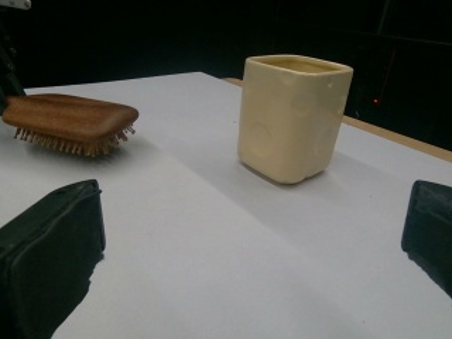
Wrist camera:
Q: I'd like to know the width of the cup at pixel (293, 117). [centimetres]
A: 9.7 cm
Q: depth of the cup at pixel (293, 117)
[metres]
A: 0.265 m
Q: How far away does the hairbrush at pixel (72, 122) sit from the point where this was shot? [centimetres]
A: 30.6 cm
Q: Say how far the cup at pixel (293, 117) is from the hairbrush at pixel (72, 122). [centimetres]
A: 21.5 cm
